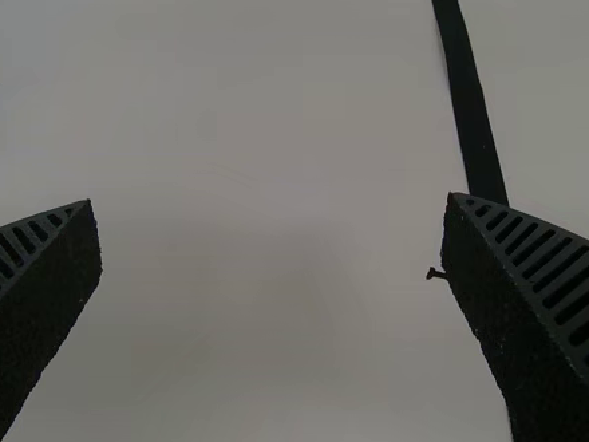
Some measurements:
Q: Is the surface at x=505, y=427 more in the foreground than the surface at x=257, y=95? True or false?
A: true
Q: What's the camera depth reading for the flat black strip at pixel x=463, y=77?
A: 0.411 meters
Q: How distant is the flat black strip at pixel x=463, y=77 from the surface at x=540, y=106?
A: 0.062 meters
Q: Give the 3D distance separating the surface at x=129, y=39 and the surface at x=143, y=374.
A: 0.300 meters
